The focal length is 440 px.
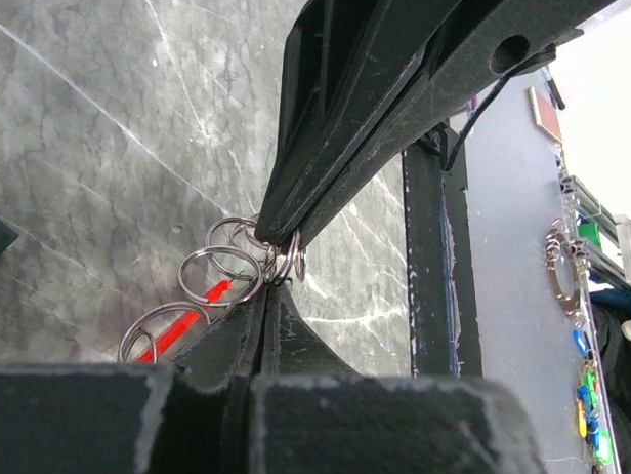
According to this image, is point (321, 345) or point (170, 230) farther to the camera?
point (170, 230)

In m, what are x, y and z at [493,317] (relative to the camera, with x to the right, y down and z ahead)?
(0.193, 0.088, 0.493)

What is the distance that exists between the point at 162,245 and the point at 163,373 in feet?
0.68

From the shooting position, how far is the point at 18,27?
0.20 m

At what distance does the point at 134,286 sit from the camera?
0.21 meters

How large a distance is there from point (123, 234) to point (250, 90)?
141mm

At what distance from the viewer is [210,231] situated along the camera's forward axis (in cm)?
25.3

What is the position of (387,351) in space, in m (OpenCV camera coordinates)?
(0.056, 0.090, 0.353)

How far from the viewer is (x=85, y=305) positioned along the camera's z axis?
0.20 m

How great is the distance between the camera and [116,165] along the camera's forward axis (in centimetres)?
22.0

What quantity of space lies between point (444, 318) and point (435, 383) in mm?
409

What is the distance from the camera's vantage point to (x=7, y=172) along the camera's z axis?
7.23 inches

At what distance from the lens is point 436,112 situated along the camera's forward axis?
118mm

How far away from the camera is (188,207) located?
0.810 feet

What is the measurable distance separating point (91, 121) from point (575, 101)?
119.5 centimetres

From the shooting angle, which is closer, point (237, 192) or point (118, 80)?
point (118, 80)

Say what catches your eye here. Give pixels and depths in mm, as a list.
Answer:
- red strip [174,331]: 225 mm

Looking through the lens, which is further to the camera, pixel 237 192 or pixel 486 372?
pixel 486 372
